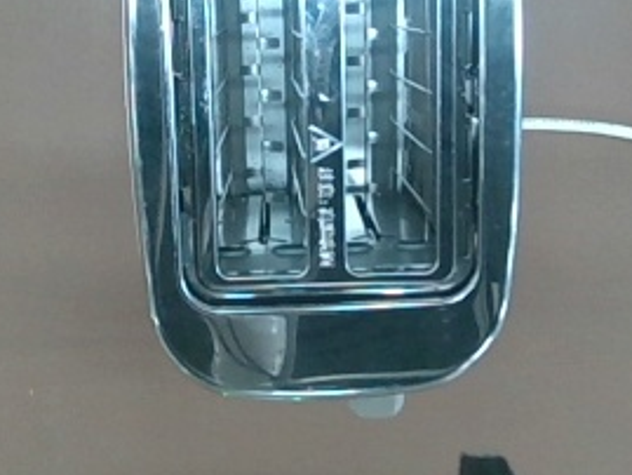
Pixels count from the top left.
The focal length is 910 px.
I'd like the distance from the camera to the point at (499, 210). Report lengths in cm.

37.1 cm

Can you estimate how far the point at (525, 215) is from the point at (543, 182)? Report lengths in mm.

23 mm

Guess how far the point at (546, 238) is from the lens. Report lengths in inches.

22.2 in

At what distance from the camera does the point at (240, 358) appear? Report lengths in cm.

37.6 cm

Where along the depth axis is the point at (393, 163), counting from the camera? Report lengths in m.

0.388 m

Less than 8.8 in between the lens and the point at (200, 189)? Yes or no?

no

